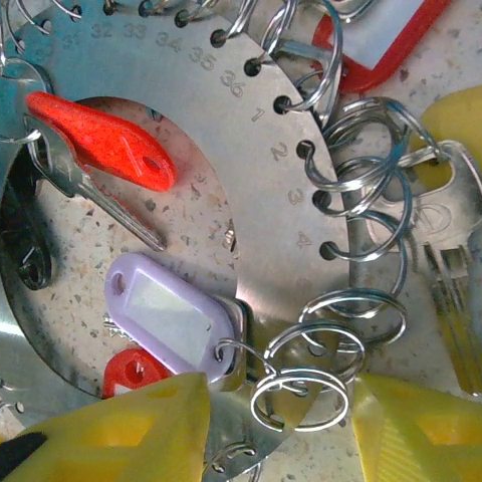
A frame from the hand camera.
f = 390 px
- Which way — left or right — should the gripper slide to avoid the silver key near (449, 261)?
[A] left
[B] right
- [A]
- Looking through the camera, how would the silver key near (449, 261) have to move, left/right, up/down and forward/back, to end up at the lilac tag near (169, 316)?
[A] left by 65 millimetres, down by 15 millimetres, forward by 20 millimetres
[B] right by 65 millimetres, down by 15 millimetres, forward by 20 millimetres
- [A]
